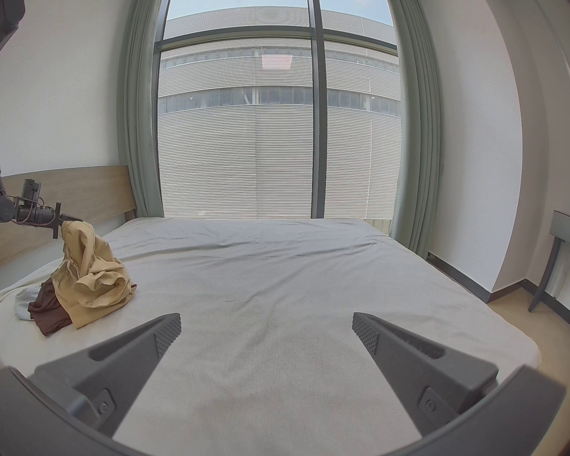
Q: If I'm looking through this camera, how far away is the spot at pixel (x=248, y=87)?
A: 51.2 inches.
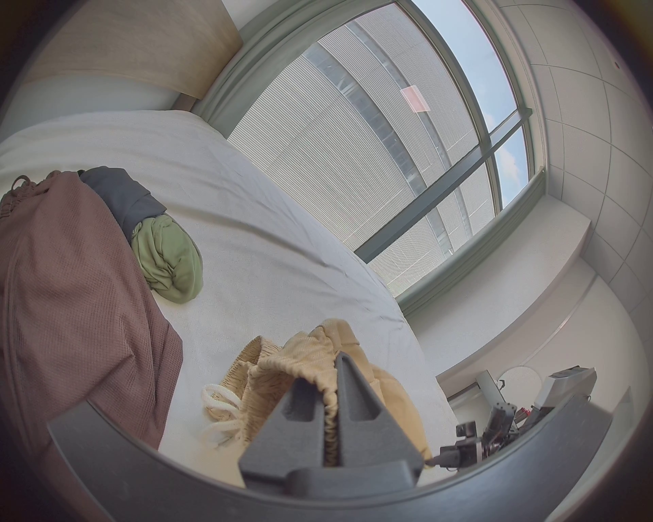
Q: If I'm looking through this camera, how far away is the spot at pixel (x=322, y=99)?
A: 33.5 inches.
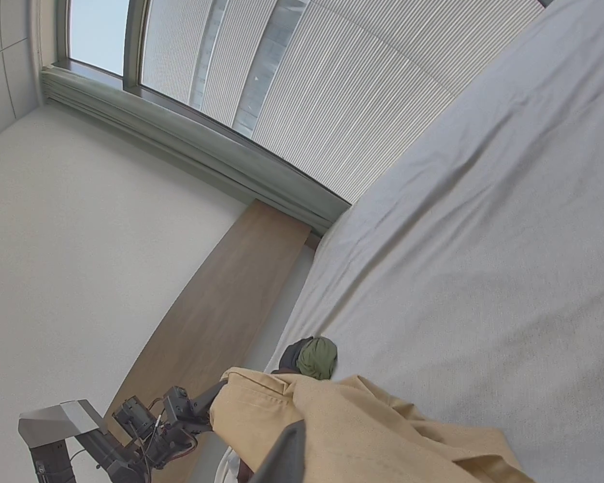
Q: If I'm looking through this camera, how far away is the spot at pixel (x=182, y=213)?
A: 53.3 inches.
